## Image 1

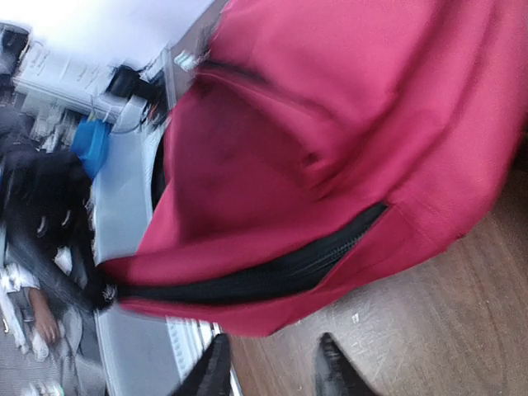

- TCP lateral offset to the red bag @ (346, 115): 0.043 m to the right
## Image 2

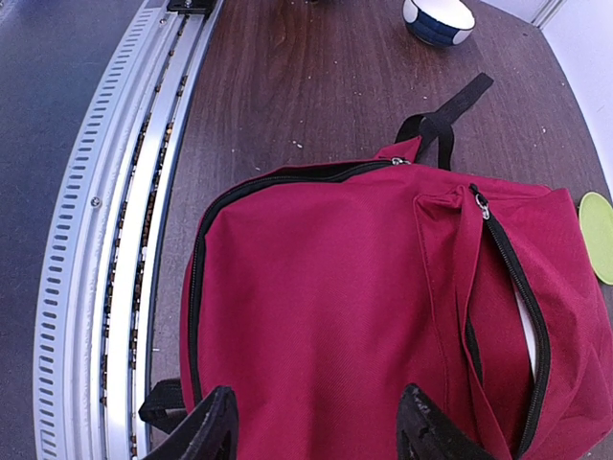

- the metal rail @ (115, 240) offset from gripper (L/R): 0.192 m to the left
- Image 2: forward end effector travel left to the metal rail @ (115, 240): 0.185 m
